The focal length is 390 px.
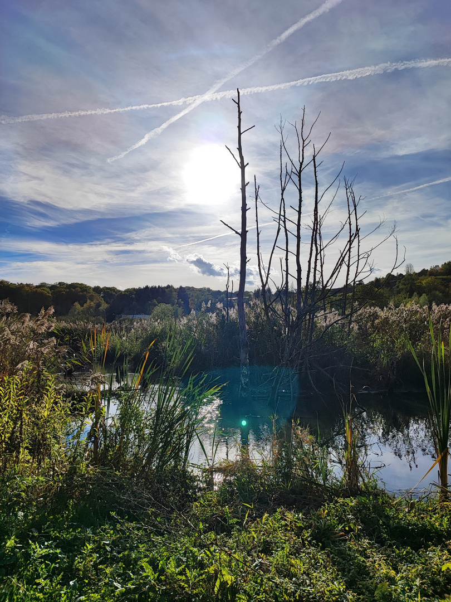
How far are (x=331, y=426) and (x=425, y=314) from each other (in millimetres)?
4755

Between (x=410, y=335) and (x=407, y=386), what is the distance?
1562 mm

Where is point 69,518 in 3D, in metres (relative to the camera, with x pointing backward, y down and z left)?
(-2.83, 1.58, 1.13)

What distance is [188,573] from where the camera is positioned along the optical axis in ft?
6.68

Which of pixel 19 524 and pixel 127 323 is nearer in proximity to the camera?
pixel 19 524

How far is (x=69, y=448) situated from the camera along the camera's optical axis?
137 inches

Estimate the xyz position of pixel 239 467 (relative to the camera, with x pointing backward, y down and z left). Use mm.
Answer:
(-3934, 1676, -143)

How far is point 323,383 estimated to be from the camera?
28.8 ft

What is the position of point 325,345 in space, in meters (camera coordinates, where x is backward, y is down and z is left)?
(-8.83, 1.00, -2.26)

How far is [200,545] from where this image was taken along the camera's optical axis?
2.43 m

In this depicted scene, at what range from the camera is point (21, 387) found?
157 inches

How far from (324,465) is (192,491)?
1263 mm

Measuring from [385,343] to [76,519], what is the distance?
8.10 meters

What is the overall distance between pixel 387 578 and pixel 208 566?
99 centimetres

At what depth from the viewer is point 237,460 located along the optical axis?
13.2 feet

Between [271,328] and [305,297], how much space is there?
98 centimetres

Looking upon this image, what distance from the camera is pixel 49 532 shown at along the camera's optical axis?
2541mm

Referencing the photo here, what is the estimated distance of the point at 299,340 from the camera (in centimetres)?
738

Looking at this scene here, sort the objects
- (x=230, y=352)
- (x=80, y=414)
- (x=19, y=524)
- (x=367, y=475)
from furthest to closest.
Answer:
(x=230, y=352) → (x=80, y=414) → (x=367, y=475) → (x=19, y=524)

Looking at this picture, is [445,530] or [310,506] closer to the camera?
[445,530]

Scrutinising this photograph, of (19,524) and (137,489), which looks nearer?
(19,524)

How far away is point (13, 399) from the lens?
3496 mm

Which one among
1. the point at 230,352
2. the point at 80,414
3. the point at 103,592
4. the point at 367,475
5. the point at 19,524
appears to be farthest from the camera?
the point at 230,352
